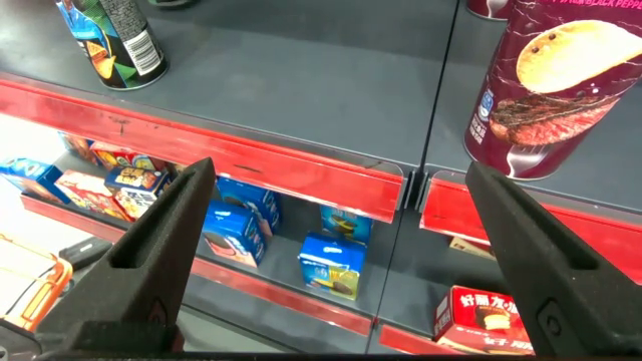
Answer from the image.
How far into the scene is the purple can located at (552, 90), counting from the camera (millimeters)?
roughly 171 millimetres

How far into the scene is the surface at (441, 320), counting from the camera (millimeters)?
roughly 489 millimetres

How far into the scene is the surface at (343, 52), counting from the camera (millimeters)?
roughly 322 millimetres

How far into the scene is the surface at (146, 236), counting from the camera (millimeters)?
roughly 84 millimetres

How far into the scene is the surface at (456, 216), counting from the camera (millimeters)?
roughly 232 millimetres

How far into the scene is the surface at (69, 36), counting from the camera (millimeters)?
roughly 375 millimetres

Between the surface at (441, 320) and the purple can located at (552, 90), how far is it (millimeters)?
roughly 414 millimetres

